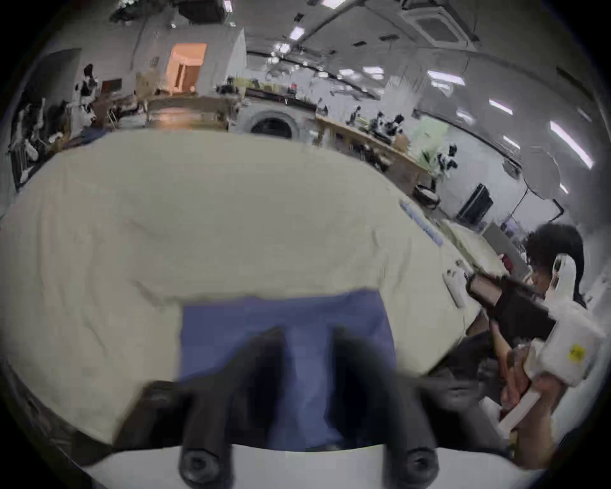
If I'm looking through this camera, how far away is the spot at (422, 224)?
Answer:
Close to 65.9 centimetres.
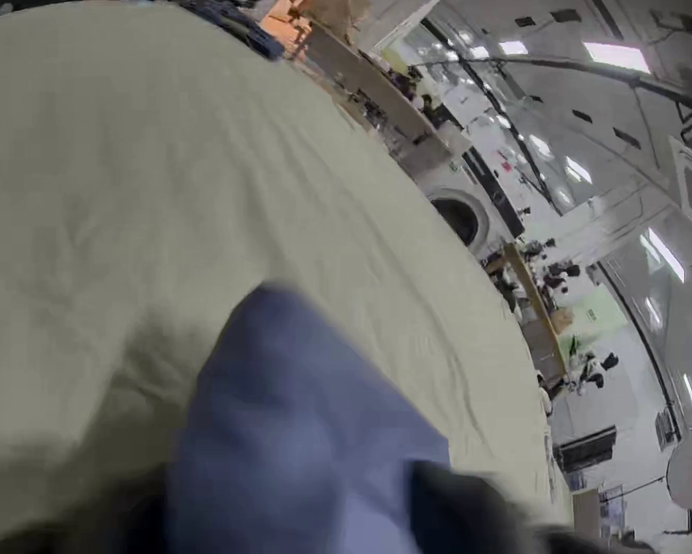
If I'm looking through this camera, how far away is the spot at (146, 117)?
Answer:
Close to 19.4 centimetres.
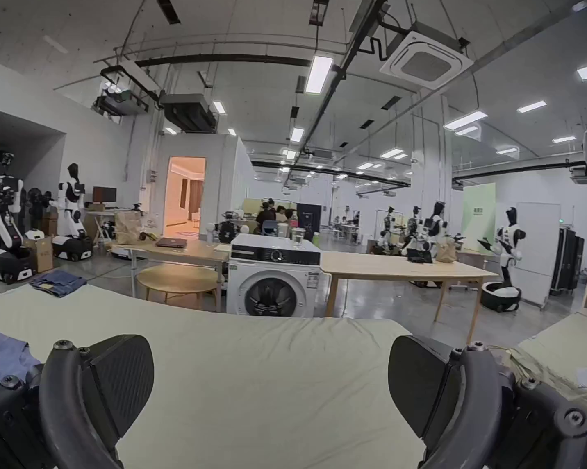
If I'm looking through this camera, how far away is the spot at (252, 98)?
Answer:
Close to 707.4 centimetres.
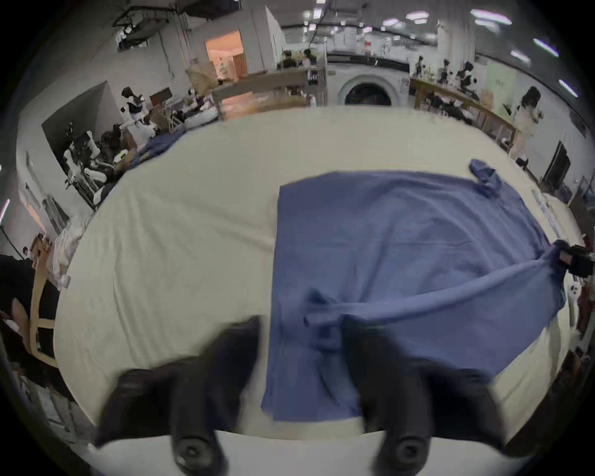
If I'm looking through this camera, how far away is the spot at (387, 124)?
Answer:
Close to 45.5 centimetres.
